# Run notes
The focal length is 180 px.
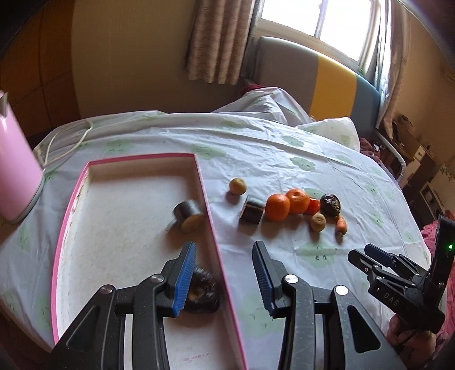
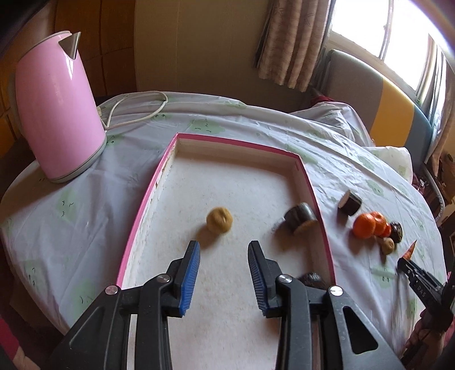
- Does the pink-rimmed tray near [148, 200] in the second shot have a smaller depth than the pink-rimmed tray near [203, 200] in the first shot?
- yes
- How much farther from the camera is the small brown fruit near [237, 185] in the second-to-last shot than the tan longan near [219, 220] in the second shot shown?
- 9.2 centimeters
